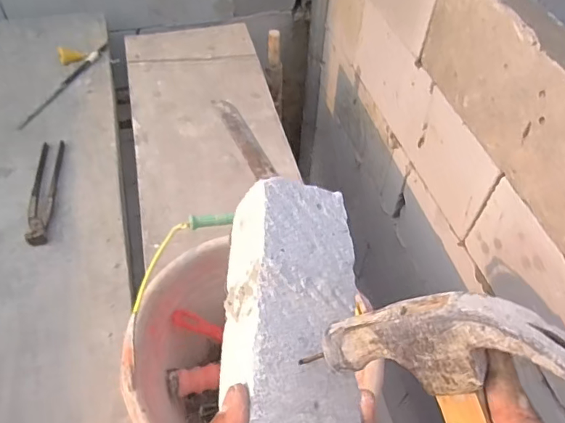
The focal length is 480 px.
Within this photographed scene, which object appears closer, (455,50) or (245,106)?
(455,50)

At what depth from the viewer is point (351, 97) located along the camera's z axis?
4.649ft

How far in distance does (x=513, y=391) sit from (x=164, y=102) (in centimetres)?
98.3

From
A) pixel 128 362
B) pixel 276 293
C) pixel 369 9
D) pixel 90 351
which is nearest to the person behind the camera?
pixel 276 293

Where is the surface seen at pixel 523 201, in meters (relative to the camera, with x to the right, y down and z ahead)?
(0.386, -0.016, 0.772)

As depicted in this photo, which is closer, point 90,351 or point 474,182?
point 90,351

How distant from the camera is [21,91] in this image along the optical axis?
3.611 feet

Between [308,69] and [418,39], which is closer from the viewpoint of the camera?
[418,39]

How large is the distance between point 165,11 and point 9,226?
85.7 cm

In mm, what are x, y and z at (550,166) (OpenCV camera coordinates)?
(389, -65, 700)

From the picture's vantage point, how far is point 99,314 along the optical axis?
74.4 centimetres

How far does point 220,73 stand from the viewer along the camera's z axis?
1.142 m

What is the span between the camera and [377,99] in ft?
4.071

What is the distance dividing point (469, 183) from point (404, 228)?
332mm

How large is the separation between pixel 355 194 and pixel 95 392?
3.328ft

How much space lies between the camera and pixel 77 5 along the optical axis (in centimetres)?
134.6

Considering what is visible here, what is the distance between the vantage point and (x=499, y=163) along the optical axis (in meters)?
0.815

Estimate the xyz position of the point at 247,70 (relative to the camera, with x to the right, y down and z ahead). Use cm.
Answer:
(-8.3, -33.3, 115.6)

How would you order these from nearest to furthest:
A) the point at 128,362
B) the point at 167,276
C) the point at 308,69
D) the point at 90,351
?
1. the point at 128,362
2. the point at 167,276
3. the point at 90,351
4. the point at 308,69

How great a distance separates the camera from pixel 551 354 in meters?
0.200

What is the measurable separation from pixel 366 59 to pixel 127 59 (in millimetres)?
596

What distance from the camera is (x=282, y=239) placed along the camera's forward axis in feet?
1.070

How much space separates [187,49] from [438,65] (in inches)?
24.07
